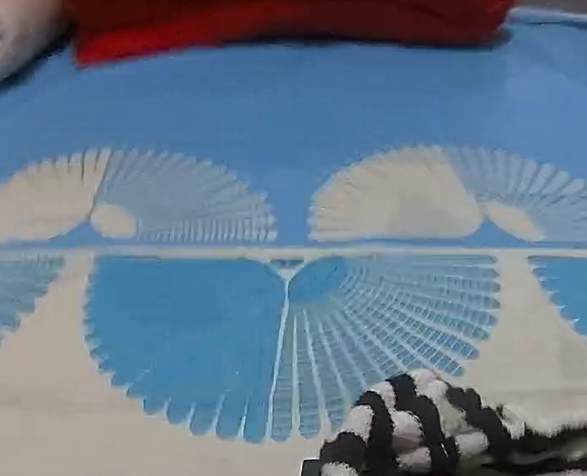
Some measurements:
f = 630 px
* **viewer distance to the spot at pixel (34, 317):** 14.9 in
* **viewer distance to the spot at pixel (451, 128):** 22.6 in
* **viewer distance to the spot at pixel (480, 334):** 13.9 in
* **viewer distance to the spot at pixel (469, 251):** 16.5 in
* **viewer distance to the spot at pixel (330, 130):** 22.4 in
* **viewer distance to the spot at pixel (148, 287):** 15.7 in
